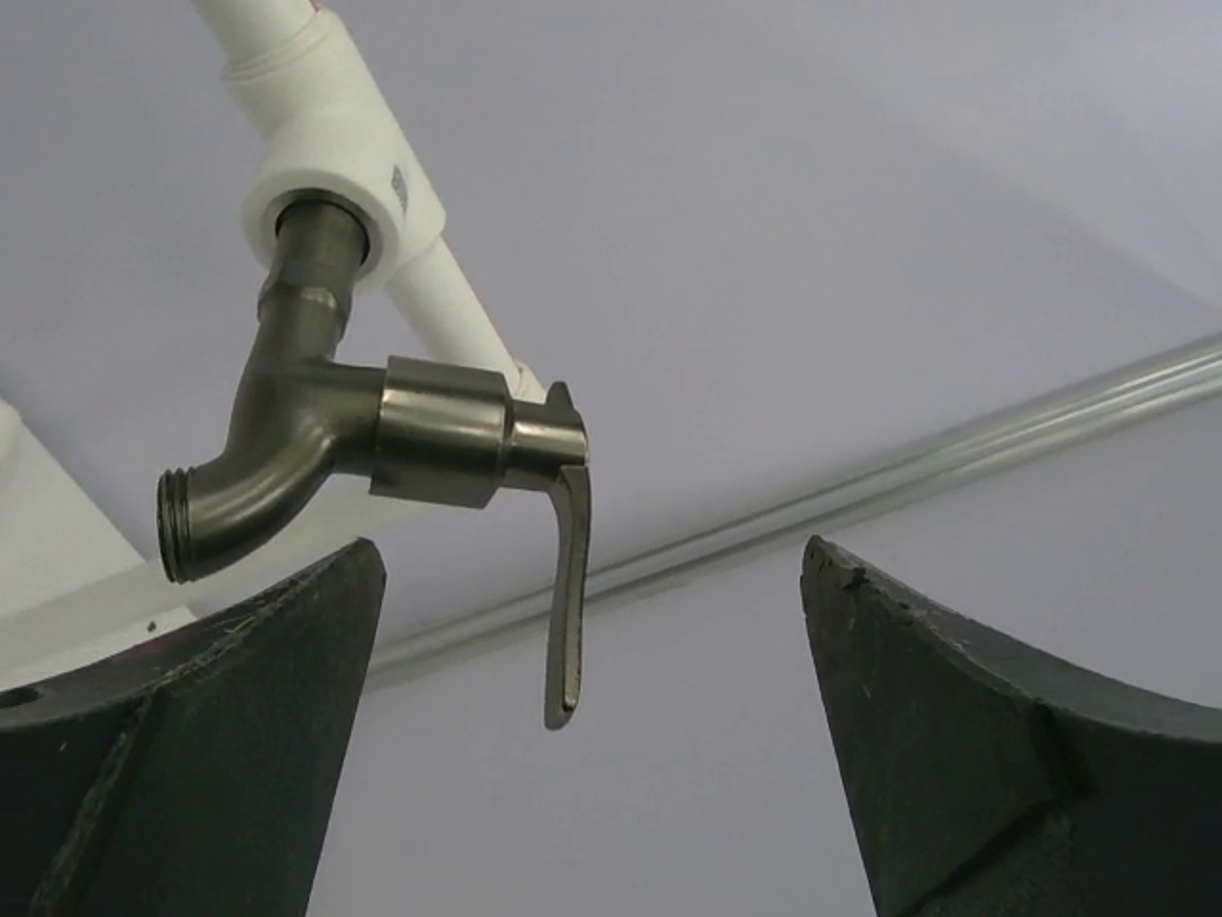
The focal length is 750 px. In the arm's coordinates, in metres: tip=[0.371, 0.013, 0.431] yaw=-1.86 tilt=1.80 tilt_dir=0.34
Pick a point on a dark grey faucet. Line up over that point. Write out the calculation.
Dark grey faucet: pixel (434, 430)
Where the gripper would land: (575, 572)
Offset right in the image ≈ -0.036 m
Offset up in the image ≈ 0.007 m
Image right, in the arm's axes = (cos(yaw), sin(yaw)) = (cos(-1.86), sin(-1.86)) = (-0.285, -0.958)
Image up, in the arm's axes = (-sin(yaw), cos(yaw)) = (0.958, -0.285)
Move = offset right × image right + offset up × image up = -0.036 × (-0.285, -0.958) + 0.007 × (0.958, -0.285) = (0.017, 0.032) m
Goal = tip + move = (0.371, 0.013) + (0.017, 0.032) = (0.388, 0.045) m
Distance to move = √(0.017² + 0.032²) = 0.036 m
Already lined up (within 0.02 m)? 0.036 ≥ 0.02, so no
